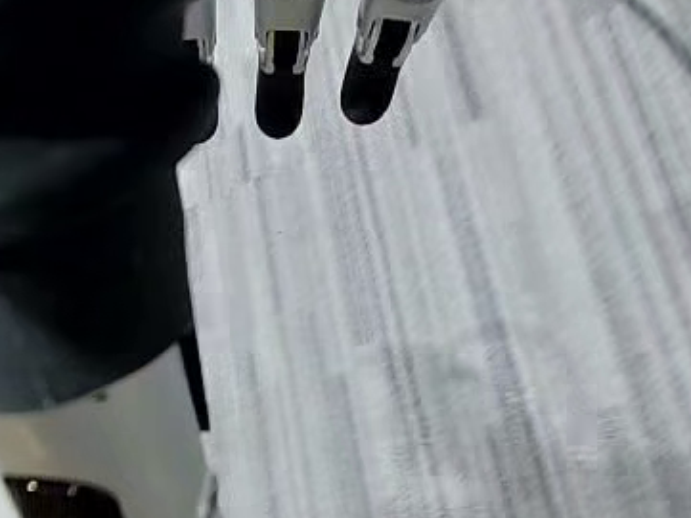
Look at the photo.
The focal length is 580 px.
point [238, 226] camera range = 81.0 centimeters
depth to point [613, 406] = 55.5 centimeters
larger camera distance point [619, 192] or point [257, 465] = Point [257, 465]
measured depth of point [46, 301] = 6.0 centimeters
